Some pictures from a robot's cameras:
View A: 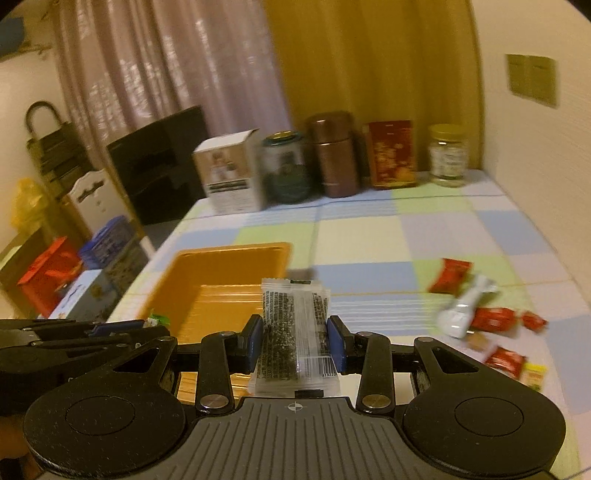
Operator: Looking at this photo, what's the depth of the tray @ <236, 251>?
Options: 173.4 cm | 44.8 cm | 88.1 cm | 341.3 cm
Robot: 44.8 cm
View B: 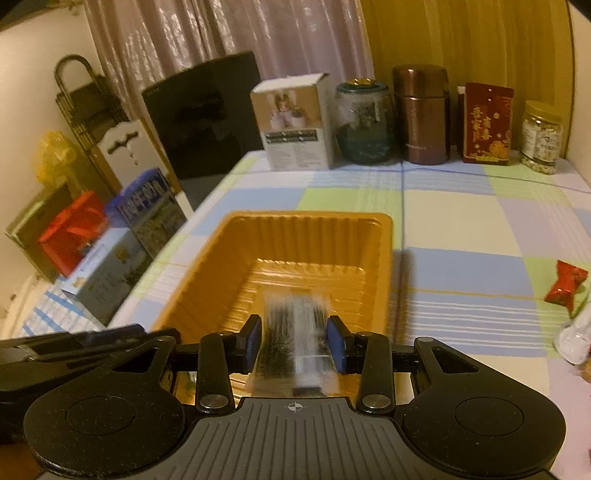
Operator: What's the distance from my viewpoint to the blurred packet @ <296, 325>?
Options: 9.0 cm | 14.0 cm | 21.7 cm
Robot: 14.0 cm
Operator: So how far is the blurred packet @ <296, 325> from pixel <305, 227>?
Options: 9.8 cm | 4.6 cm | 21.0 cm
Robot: 21.0 cm
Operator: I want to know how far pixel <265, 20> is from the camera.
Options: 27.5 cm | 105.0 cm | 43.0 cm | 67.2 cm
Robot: 105.0 cm
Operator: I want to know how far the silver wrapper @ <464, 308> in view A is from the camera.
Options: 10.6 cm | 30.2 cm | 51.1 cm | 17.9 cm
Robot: 30.2 cm
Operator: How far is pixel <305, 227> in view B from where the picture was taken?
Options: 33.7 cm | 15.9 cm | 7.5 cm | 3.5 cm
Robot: 33.7 cm
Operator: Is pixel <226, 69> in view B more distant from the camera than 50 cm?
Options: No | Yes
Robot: Yes
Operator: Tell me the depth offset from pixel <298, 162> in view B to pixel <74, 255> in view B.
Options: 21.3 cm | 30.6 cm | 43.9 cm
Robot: 30.6 cm
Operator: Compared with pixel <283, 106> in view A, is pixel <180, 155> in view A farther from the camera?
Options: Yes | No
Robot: No
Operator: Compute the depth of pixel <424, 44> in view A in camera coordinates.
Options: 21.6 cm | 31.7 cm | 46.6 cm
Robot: 46.6 cm
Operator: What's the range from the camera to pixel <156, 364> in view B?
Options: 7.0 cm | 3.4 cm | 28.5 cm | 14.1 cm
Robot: 7.0 cm
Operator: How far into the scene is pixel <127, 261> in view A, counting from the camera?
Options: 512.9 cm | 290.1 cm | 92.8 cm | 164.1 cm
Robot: 92.8 cm
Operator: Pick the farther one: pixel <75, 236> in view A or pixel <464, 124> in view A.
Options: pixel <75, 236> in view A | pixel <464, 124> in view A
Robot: pixel <75, 236> in view A
